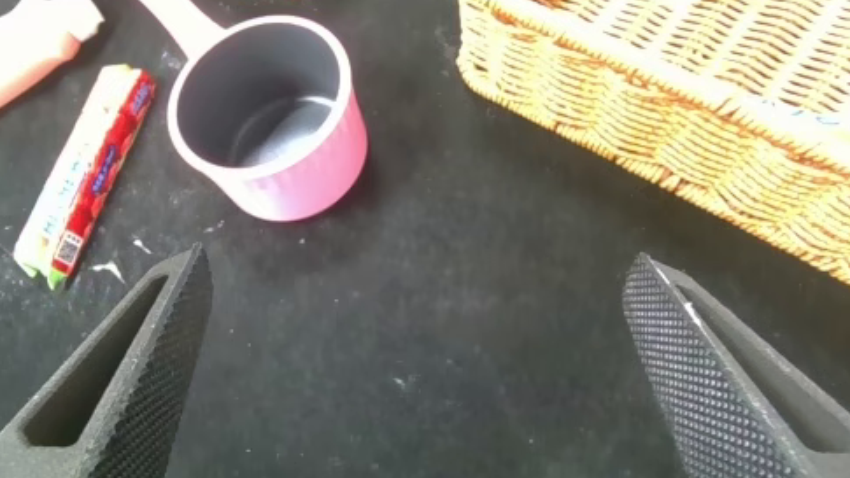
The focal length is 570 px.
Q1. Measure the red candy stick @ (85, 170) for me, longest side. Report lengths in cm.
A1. That's around 13 centimetres.

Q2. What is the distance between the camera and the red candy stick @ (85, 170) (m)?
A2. Its depth is about 0.31 metres.

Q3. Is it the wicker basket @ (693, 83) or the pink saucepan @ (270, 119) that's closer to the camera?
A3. The wicker basket sits closer.

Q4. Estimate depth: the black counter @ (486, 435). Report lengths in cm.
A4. Estimated at 24 centimetres.

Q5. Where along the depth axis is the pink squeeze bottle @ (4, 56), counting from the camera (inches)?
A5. Approximately 14 inches.

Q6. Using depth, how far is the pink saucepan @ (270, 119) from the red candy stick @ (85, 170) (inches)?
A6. It's about 4 inches.

